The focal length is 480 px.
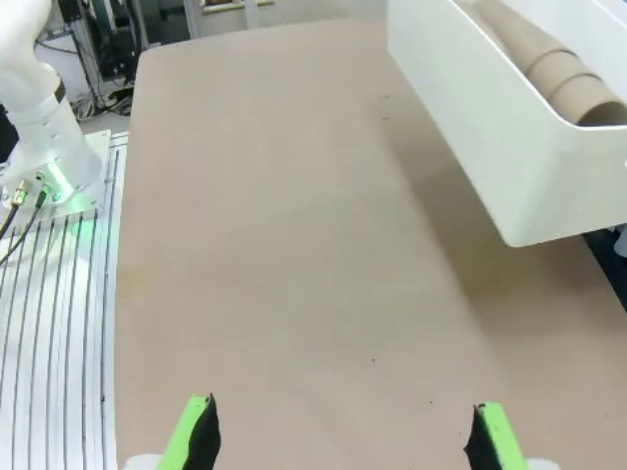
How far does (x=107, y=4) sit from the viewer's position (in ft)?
7.45

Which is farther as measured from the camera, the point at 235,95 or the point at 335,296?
the point at 235,95

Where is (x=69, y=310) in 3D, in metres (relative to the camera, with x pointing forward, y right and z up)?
(0.689, -0.395, -0.119)

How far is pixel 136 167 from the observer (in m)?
0.68

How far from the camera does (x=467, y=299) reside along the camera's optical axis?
0.52 m

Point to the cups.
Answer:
(549,58)

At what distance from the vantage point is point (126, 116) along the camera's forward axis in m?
2.30

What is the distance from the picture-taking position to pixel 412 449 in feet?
1.36

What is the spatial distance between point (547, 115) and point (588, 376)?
327 mm

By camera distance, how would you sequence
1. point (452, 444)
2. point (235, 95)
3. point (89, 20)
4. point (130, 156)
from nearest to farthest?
1. point (452, 444)
2. point (130, 156)
3. point (235, 95)
4. point (89, 20)

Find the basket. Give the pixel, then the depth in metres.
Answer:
[523,124], 0.304 metres

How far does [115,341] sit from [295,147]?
0.37 m

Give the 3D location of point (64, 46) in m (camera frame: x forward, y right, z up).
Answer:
(2.216, -1.364, 1.054)

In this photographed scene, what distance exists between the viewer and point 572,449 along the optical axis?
0.40 metres

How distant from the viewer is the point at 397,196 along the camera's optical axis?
2.043 feet

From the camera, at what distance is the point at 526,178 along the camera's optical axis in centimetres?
32.0

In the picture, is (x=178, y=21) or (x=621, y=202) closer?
(x=621, y=202)

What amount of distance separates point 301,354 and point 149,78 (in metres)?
0.64

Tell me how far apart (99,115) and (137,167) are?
1948 mm
